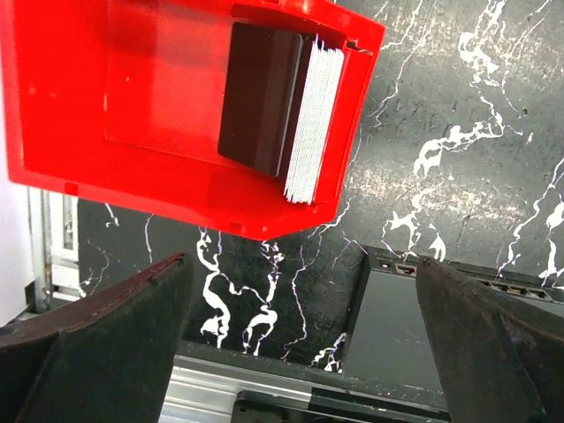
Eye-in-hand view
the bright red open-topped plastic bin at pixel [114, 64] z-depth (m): 0.249
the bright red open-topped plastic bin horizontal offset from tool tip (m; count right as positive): -0.126
